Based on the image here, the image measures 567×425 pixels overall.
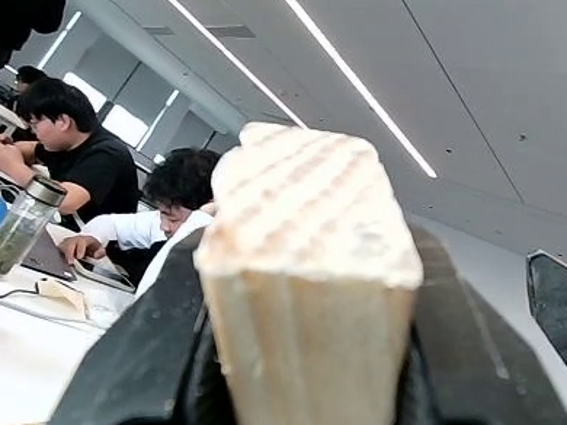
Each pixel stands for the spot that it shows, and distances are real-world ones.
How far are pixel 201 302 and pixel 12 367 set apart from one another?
2.123ft

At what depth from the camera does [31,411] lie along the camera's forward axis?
1.743 feet

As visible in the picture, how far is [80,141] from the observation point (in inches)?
63.14

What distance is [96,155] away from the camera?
1.565m

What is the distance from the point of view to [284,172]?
7.2 cm

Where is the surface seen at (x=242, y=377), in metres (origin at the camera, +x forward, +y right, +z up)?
(0.061, -0.006, -0.022)

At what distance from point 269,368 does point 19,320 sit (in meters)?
0.771

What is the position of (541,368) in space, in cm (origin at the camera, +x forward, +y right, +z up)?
(5.2, 3.1, -1.9)

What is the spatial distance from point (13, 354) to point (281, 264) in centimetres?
69.3

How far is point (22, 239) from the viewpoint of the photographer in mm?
801

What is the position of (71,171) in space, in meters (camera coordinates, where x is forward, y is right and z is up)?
(1.511, -0.707, 0.140)

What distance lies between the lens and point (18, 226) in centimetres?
79.1

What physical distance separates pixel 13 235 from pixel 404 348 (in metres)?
0.880

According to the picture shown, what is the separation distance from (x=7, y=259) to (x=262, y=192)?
2.889 feet

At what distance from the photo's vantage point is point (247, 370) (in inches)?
2.39

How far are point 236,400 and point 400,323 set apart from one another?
26 mm

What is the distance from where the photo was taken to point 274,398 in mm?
63

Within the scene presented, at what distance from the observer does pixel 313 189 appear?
68 mm
